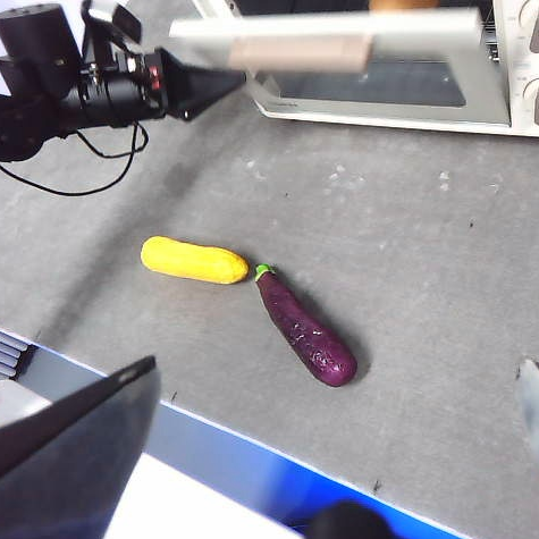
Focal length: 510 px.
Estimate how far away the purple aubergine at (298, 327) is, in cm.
45.2
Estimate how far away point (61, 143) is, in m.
0.792
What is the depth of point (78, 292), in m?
0.616
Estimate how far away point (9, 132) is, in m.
0.445
